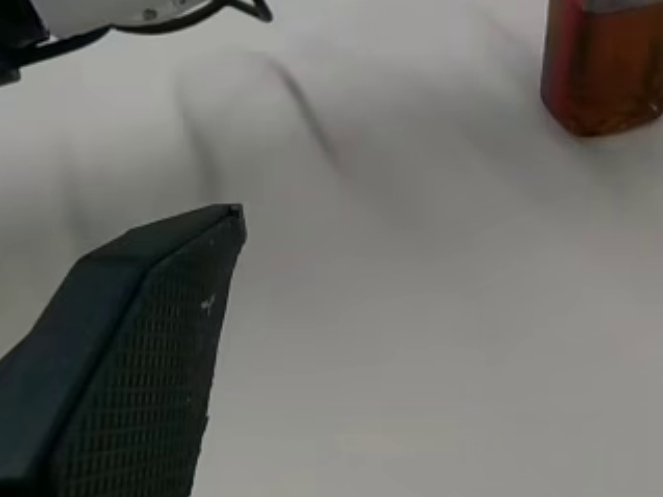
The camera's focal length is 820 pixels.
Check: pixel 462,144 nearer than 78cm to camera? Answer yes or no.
yes
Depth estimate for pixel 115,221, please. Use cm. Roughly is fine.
37cm
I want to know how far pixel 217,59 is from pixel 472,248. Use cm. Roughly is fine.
20cm
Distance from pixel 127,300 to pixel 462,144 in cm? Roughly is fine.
33cm
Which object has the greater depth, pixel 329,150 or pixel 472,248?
pixel 329,150
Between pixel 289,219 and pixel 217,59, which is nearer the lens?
pixel 289,219
